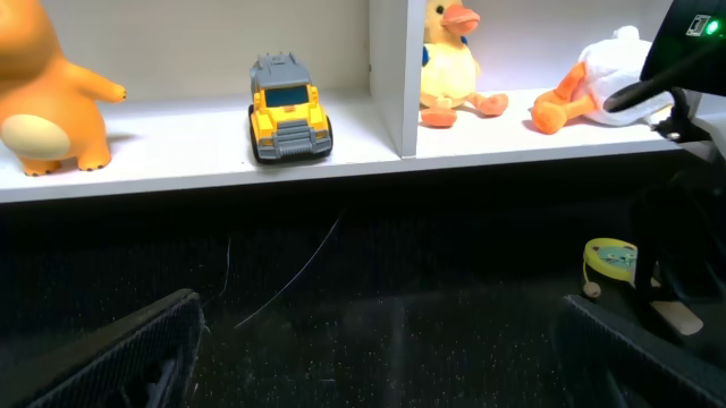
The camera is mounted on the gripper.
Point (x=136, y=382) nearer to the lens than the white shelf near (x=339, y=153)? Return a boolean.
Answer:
True
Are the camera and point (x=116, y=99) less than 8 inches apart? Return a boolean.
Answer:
False
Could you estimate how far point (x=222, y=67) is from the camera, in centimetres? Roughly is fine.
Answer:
41
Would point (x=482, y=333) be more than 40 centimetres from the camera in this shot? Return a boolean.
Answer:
False
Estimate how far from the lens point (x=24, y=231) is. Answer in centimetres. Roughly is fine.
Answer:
39
